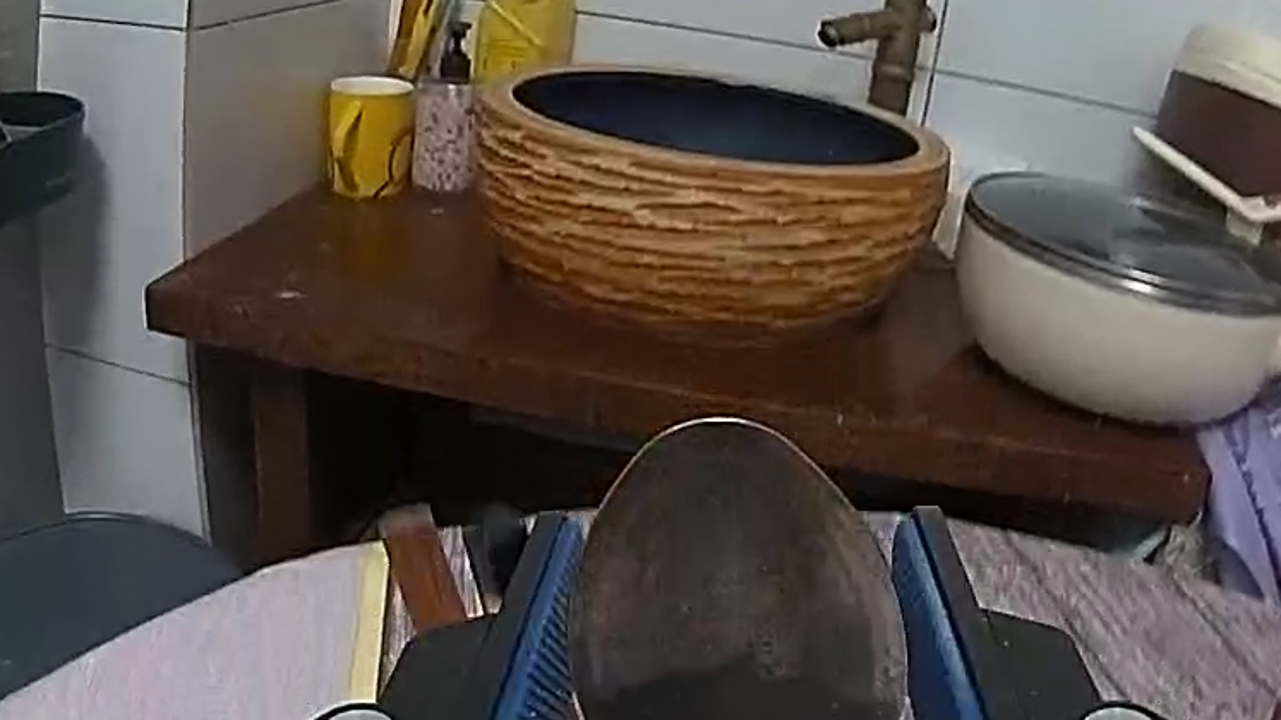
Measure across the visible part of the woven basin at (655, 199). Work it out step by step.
True span ≈ 32.6 cm
Edge pixels: (480, 165), (920, 245)
Apparent span = √((920 − 480)² + (245 − 165)²) = 447 px
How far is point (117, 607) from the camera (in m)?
0.70
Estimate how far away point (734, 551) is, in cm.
10.3
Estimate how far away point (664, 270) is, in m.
0.70
